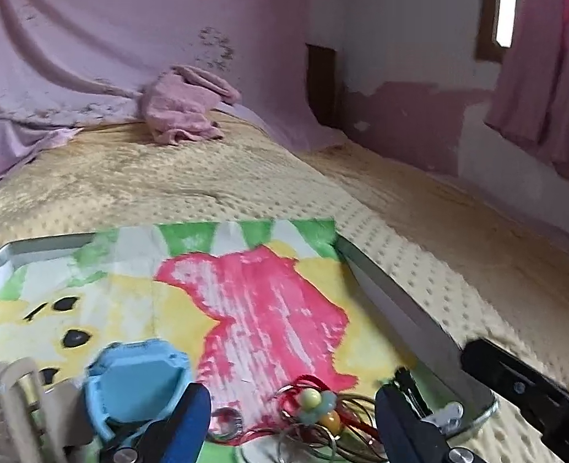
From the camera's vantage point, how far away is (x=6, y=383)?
0.295 ft

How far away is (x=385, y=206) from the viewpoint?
80.5 cm

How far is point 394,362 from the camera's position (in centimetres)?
22.0

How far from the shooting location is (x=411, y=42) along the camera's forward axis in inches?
48.90

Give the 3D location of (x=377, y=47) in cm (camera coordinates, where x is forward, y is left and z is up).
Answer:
(143.9, -43.1, 91.7)

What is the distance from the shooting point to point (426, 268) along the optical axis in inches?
14.47

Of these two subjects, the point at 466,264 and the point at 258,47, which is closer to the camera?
the point at 466,264

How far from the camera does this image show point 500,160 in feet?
3.09

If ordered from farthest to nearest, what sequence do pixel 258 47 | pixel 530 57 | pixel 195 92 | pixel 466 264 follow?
1. pixel 258 47
2. pixel 195 92
3. pixel 530 57
4. pixel 466 264

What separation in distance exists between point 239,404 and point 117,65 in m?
1.46

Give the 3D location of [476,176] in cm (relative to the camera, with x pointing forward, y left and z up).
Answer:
(103.8, -65.7, 22.0)

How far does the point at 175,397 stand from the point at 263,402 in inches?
2.44

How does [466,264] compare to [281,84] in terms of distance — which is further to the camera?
[281,84]

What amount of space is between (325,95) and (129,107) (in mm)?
1010

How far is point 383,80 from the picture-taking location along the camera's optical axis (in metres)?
1.44

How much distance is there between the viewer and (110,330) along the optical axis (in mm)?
211

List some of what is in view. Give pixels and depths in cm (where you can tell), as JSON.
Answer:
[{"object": "small ring", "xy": [226, 423]}, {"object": "metal tray", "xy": [415, 317], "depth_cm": 24.1}, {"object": "black clip", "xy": [409, 386]}, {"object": "flower bead", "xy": [313, 405], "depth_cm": 15.3}, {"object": "crumpled pink towel", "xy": [186, 107], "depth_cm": 104.9}, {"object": "blue watch", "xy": [136, 381], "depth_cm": 13.2}]

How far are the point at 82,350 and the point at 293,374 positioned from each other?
5.67 inches
